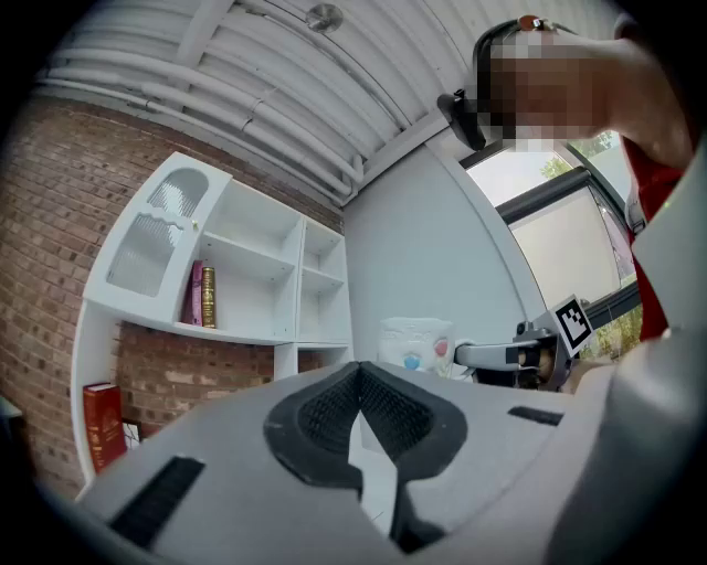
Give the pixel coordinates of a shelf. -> 255,288
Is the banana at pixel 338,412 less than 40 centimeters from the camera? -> banana not found
